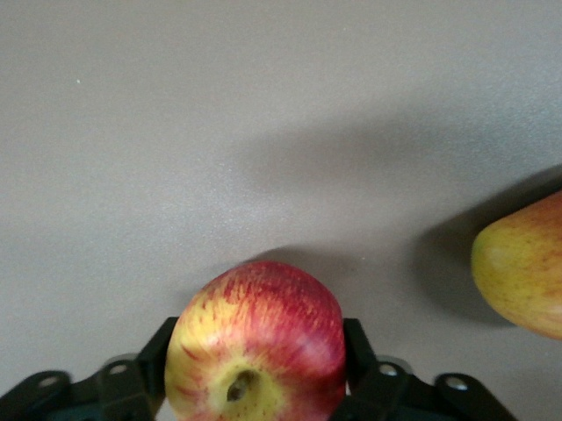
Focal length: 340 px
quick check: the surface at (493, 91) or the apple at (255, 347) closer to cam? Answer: The apple at (255, 347) is the nearer one.
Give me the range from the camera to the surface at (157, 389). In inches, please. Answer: Looks like 5.0 in.
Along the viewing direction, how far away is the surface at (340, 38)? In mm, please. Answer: 157 mm, roughly.
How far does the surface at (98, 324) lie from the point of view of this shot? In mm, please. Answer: Roughly 188 mm from the viewpoint.
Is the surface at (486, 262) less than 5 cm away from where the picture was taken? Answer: No.
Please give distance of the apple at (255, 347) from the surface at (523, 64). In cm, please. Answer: About 16.4 cm, straight-line.
